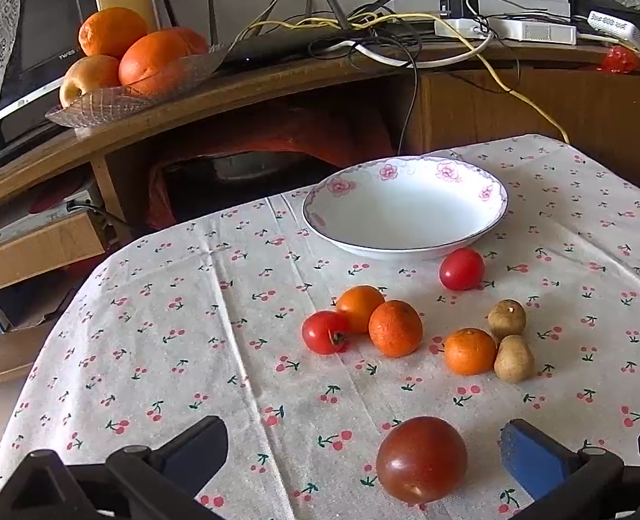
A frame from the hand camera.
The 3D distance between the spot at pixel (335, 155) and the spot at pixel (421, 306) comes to 11.9 inches.
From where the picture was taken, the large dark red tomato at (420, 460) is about 6.3 inches away.
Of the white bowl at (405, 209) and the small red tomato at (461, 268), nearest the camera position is the small red tomato.
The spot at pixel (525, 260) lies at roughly 12.3 inches from the camera.
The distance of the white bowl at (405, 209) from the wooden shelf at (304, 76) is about 7.4 inches.
